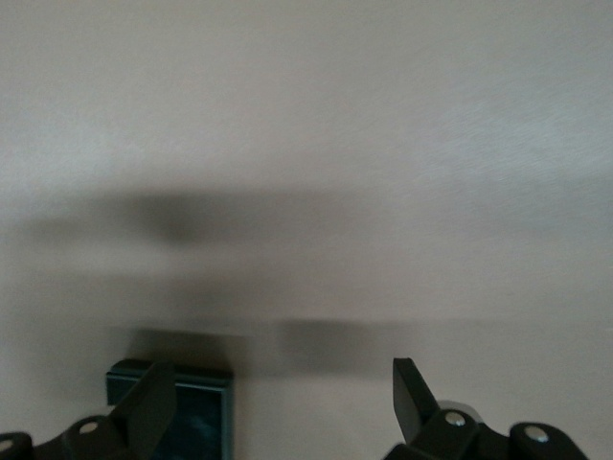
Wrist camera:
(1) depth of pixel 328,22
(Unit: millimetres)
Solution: I'd estimate 182 mm.
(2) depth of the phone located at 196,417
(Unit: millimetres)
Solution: I'd estimate 205 mm.
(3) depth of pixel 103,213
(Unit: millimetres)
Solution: I'd estimate 213 mm.
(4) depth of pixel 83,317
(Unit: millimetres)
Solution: I'd estimate 224 mm.
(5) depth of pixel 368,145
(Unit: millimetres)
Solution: I'd estimate 188 mm.
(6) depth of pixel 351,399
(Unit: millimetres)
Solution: I'd estimate 208 mm.
